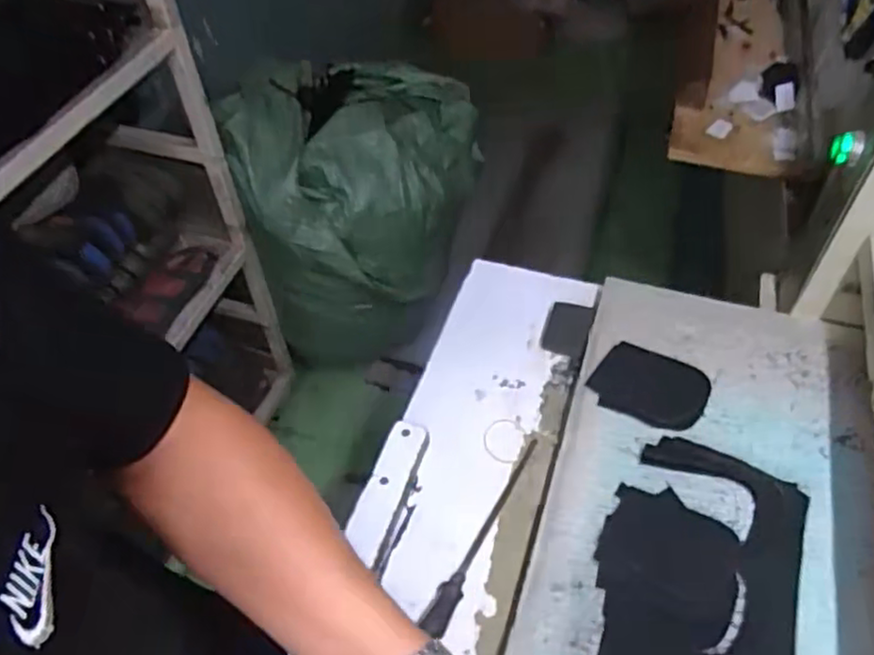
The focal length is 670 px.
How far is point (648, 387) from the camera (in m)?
0.680
